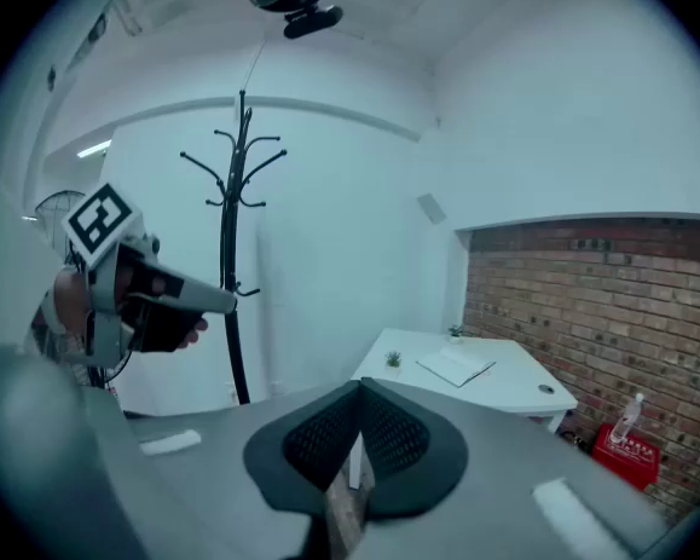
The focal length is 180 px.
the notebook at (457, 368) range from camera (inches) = 23.3
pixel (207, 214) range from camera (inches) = 31.9
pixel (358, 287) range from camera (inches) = 43.7
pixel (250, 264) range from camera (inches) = 36.2
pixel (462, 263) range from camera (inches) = 46.4
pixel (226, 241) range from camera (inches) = 21.6
